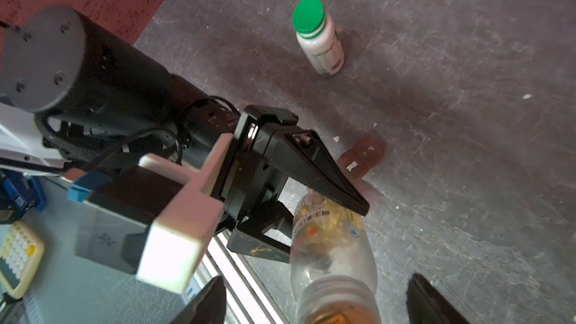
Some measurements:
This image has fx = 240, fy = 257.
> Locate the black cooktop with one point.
The camera can't see the black cooktop from here.
> Where in the image can you see a green cap?
(308, 15)
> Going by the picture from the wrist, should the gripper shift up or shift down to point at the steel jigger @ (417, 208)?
I'd need a view that shows the steel jigger, and this one doesn't.
